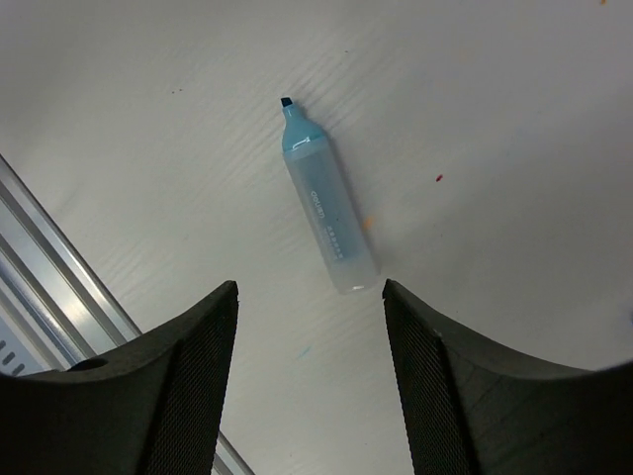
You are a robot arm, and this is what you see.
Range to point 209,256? Close to 22.8 cm.
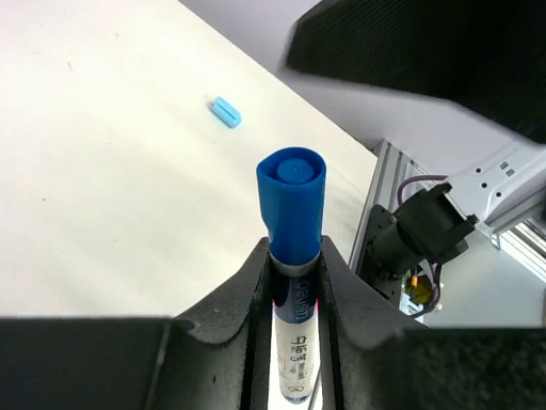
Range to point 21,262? Close to 35.0 cm.
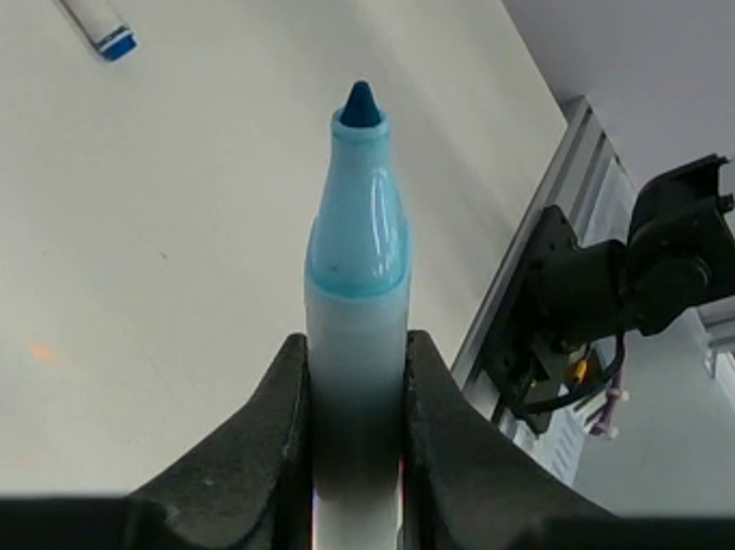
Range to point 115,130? Close to 34.2 cm.
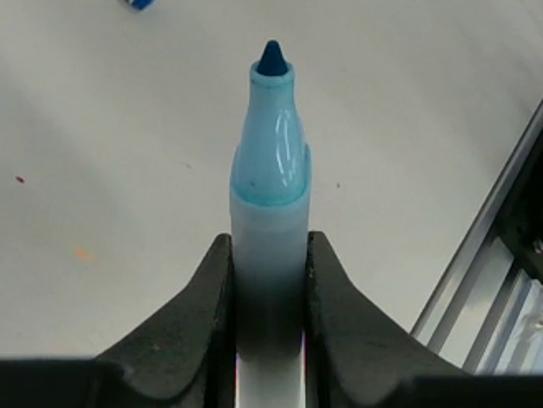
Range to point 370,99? Close to 41.6 cm.
